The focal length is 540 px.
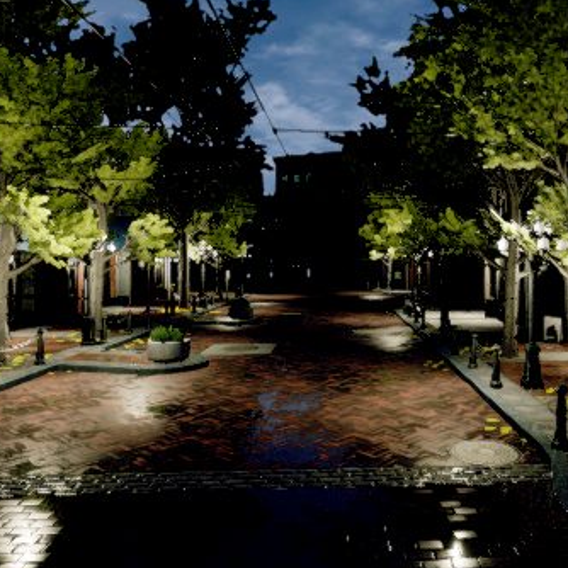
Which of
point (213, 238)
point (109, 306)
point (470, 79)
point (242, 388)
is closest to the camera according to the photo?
point (470, 79)

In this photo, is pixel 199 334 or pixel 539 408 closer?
pixel 539 408

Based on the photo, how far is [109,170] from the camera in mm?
18687

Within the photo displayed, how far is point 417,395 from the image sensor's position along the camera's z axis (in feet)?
36.0

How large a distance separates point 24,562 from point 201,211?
24436 millimetres

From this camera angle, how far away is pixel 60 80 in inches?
524

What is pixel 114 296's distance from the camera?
33438 millimetres

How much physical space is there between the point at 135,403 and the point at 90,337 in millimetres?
7200

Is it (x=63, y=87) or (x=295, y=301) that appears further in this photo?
(x=295, y=301)

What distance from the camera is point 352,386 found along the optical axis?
11928 mm

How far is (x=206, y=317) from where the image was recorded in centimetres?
2617

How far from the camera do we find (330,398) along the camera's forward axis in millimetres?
10978

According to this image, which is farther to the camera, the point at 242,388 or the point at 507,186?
the point at 507,186

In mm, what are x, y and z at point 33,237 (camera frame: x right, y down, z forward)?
(-5574, -1116, 13682)

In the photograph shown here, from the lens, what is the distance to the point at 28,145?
14185mm

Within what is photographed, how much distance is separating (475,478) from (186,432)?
183 inches

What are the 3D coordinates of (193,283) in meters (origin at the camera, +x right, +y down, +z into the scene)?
(-9.44, -0.23, 62.56)

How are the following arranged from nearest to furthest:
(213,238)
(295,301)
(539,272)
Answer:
(539,272) < (295,301) < (213,238)

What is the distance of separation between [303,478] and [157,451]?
7.98ft

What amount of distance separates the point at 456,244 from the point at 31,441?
10.6 meters

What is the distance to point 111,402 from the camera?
11378 millimetres

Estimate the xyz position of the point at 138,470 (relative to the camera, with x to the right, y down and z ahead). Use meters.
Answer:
(-1.81, 2.40, 7.69)

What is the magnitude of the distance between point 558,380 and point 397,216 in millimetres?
16240
